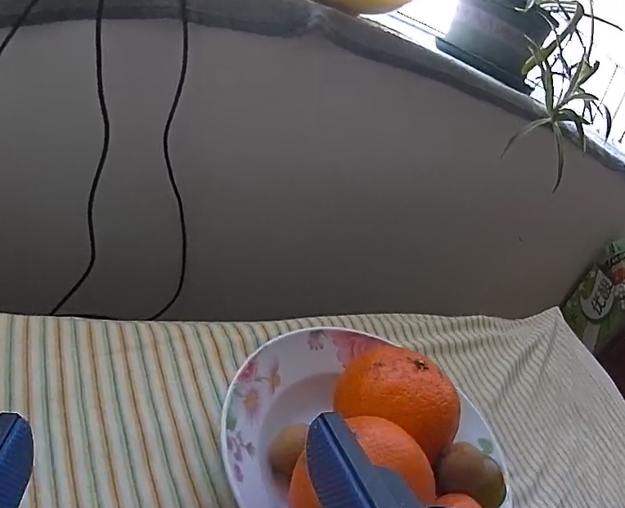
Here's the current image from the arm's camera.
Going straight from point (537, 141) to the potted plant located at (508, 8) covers 17 centimetres.
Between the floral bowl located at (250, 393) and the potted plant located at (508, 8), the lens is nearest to the floral bowl.
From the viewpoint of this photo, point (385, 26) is 51 centimetres away.
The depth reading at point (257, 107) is 41 centimetres.
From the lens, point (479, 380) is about 38 centimetres away.
